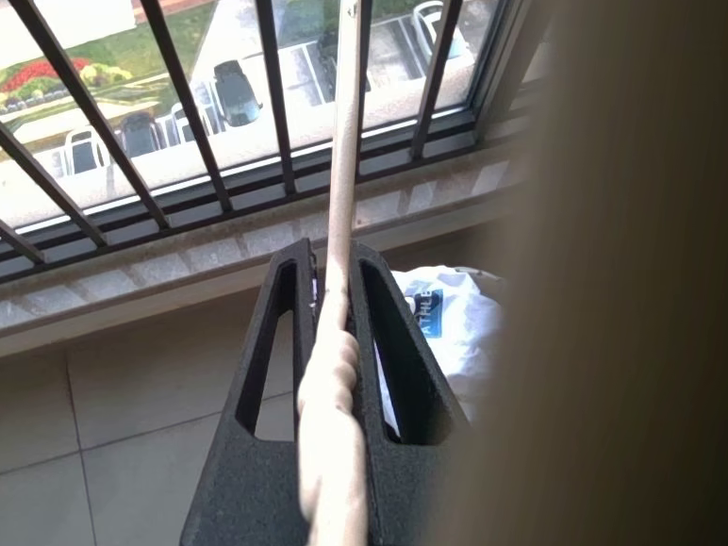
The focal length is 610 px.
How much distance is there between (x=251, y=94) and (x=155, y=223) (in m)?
0.380

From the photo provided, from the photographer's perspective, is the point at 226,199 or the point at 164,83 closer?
the point at 164,83

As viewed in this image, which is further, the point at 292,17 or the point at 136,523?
the point at 136,523

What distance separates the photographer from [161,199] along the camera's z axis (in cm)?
115.7

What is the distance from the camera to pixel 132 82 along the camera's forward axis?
0.845m

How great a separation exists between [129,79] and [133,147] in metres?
0.167

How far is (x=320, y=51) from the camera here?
0.916 m

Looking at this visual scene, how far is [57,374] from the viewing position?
1.333 m

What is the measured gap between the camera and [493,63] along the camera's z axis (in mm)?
1073

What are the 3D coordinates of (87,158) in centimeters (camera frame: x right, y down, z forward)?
(-46.4, -19.3, 97.2)

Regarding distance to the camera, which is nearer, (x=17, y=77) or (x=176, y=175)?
(x=17, y=77)

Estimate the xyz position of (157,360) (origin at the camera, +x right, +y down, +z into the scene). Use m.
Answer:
(-0.484, 0.205, 1.370)

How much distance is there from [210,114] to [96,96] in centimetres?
18.6

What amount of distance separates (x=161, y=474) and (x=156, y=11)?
0.968m

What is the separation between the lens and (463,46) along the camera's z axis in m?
1.047

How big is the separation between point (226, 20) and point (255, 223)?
523 mm

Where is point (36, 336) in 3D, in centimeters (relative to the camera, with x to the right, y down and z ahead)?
(-75.8, 14.6, 131.6)

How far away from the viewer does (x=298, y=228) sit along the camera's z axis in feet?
4.164

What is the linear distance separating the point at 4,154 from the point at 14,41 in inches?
9.49

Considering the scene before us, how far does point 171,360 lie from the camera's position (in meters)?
1.374

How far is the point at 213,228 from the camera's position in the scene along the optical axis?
125.3 centimetres
